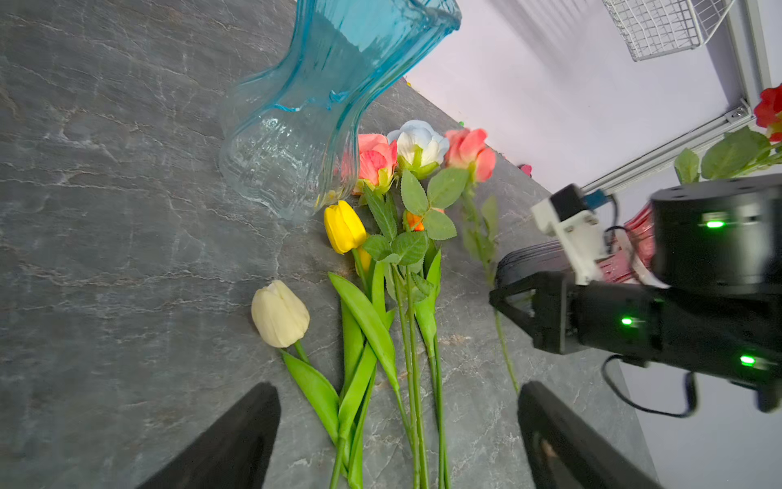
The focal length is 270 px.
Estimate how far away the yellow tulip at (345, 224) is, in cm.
24.0
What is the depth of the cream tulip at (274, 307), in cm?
18.0
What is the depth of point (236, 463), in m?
0.081
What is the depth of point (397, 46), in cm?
13.7
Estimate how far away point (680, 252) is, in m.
0.172
